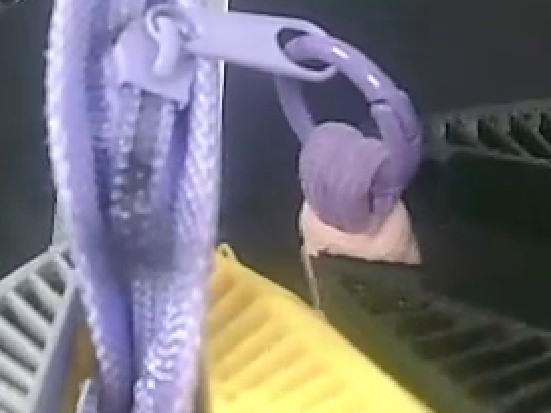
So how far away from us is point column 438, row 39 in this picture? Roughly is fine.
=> 0.39 m
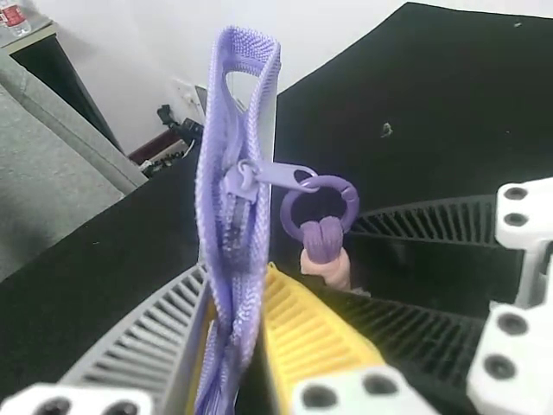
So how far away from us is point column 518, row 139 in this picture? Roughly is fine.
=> 0.38 m
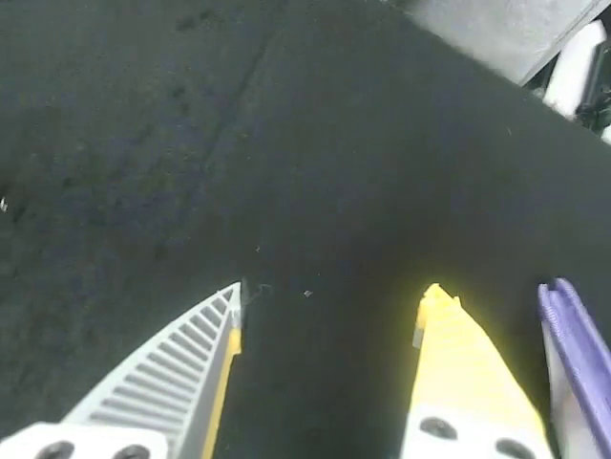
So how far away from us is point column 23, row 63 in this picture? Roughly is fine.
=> 0.25 m
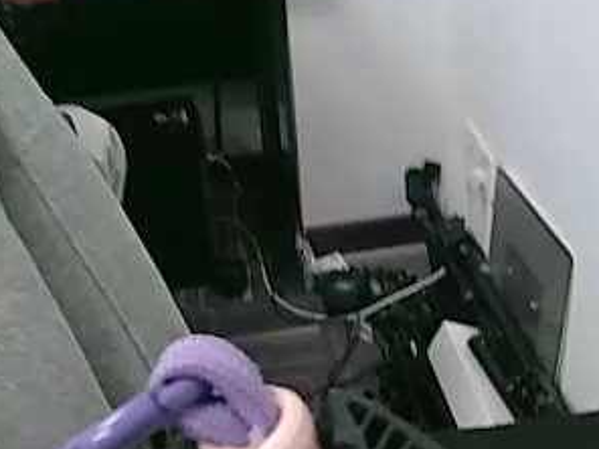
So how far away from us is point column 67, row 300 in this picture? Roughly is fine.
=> 0.61 m
